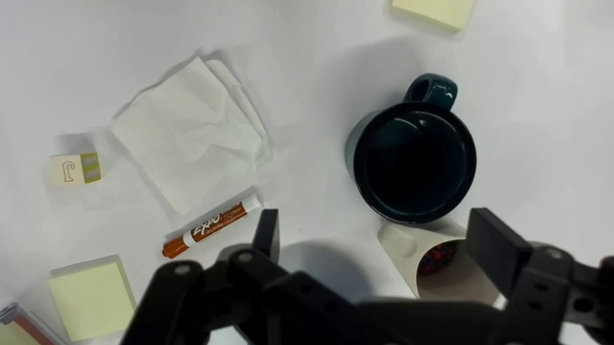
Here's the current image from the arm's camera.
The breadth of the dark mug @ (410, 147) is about 4.0 inches.
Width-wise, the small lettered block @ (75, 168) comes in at 1.1 inches.
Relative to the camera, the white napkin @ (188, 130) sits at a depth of 14.5 inches.
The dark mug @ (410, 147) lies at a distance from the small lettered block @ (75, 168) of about 13.4 inches.
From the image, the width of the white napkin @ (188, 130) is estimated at 5.2 inches.
